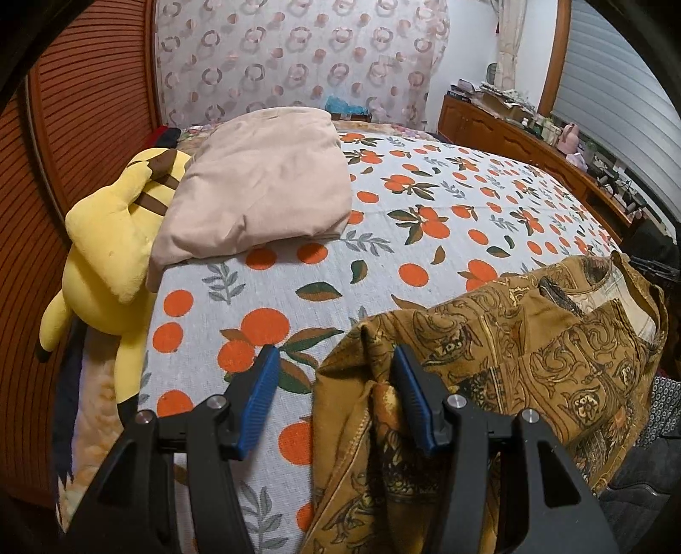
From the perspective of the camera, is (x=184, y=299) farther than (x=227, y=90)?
No

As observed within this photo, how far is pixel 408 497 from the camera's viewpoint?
0.225ft

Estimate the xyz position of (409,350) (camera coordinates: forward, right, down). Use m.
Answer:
(0.102, 0.029, 0.027)

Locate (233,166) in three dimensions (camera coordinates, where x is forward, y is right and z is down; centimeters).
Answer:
(21.8, -10.1, -11.1)

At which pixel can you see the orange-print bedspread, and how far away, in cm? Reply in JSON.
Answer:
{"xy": [426, 264], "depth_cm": 18.2}

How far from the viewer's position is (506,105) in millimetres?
1196

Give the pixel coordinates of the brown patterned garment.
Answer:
[532, 341]

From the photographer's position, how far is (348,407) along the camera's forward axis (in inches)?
4.16

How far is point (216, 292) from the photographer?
0.149 metres

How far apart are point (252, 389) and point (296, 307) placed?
0.072 metres

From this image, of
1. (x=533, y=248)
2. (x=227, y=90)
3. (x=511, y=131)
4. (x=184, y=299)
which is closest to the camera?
(x=184, y=299)

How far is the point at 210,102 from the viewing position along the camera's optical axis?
1.455 meters

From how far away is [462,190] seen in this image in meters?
0.271

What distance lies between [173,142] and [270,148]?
1001 millimetres

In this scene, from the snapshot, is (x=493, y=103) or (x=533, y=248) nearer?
(x=533, y=248)

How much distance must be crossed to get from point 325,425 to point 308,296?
77 millimetres

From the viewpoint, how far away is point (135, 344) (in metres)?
0.306

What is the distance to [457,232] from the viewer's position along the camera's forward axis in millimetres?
213

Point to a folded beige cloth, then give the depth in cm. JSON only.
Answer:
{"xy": [264, 183], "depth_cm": 19.7}

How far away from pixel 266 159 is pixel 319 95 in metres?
1.953
